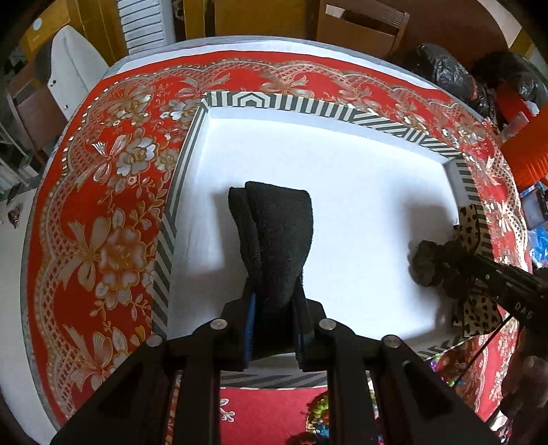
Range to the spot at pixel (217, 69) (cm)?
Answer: It's 24.2 cm away.
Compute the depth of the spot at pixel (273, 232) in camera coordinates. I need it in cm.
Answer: The depth is 11.8 cm.
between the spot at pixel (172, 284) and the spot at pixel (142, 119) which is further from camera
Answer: The spot at pixel (142, 119) lies farther out.
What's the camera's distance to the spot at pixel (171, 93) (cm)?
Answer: 21.5 cm from the camera.
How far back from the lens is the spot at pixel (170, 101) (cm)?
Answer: Looks like 20.9 cm.
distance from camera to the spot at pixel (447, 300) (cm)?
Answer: The depth is 15.8 cm.
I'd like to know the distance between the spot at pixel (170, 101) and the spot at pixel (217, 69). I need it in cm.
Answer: Close to 9.1 cm.
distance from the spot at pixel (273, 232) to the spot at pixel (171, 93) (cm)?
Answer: My estimate is 24.0 cm.
